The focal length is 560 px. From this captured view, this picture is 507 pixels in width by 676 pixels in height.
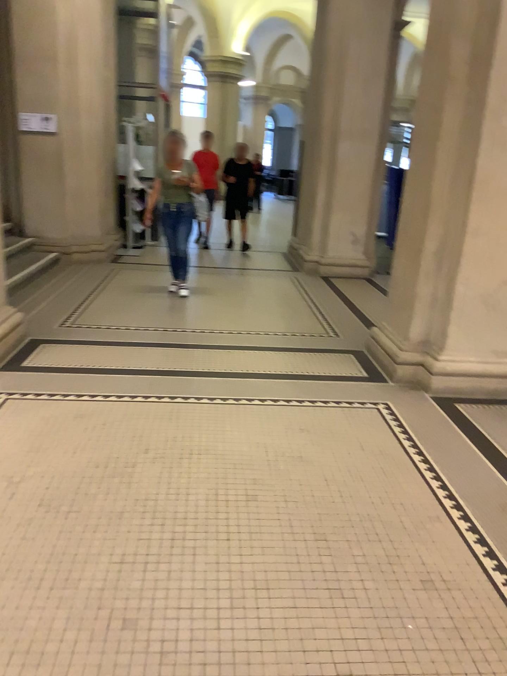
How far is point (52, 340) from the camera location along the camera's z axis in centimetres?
430

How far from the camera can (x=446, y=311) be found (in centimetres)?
379

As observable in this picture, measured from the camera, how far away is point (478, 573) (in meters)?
2.13

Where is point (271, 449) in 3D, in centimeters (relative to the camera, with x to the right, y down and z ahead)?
(10, 62, 295)

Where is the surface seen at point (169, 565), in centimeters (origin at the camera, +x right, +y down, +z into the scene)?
(-30, 86, 205)

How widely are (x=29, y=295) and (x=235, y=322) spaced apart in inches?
72.9

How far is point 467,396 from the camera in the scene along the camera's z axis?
12.4 feet

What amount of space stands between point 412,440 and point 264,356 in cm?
146

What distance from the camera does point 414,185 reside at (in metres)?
3.82

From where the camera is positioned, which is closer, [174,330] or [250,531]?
[250,531]

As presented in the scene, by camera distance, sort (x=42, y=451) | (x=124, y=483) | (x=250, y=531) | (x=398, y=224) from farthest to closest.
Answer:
(x=398, y=224) → (x=42, y=451) → (x=124, y=483) → (x=250, y=531)

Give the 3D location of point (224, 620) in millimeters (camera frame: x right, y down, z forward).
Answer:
(-91, 938, 1816)

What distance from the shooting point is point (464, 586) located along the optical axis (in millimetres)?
2051

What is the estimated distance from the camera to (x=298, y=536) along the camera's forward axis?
2.25 meters

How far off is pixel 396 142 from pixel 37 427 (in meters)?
2.97

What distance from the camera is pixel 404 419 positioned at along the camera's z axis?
11.1 ft

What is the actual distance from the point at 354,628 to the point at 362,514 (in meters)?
0.65

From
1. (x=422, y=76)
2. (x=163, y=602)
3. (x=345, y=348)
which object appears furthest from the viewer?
(x=345, y=348)

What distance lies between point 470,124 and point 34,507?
3.30m

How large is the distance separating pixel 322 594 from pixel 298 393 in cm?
179

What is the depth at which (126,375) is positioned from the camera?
12.4 feet

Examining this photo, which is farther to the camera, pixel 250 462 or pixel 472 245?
pixel 472 245

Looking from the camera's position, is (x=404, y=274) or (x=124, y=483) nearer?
(x=124, y=483)
